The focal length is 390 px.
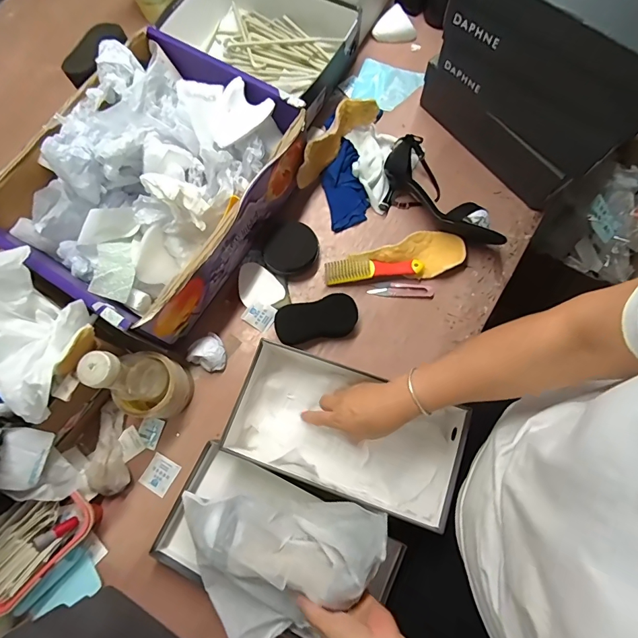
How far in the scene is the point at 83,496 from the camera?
1.756ft

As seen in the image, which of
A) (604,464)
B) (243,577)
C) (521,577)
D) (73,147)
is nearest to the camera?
(604,464)

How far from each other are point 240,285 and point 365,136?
348 mm

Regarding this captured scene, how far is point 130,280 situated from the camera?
554 mm

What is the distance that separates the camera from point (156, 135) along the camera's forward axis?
1.850 ft

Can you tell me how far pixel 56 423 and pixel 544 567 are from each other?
0.593 metres

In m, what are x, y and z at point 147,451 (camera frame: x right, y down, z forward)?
(-0.256, 0.198, 0.586)

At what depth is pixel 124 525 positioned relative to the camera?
0.564 metres

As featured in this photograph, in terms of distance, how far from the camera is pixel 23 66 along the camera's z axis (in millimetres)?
780

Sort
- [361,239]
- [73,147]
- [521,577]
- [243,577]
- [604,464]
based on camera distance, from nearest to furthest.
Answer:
1. [604,464]
2. [521,577]
3. [243,577]
4. [73,147]
5. [361,239]

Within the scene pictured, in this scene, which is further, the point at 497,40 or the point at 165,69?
the point at 165,69

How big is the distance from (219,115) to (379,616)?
70.1 centimetres

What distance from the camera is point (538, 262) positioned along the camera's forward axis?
3.153ft

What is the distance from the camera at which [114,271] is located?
540mm

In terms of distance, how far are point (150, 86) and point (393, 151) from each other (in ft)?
1.274

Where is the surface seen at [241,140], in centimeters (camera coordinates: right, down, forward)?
(-11.9, -27.4, 60.7)

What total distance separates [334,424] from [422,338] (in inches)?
8.30

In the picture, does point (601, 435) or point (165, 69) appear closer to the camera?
point (601, 435)

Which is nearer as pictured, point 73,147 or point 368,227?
point 73,147

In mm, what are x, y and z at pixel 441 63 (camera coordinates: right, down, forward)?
(196, -410, 633)

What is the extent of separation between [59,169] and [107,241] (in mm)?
109

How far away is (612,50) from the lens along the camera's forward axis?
1.420 feet

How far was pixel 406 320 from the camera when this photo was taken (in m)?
0.633
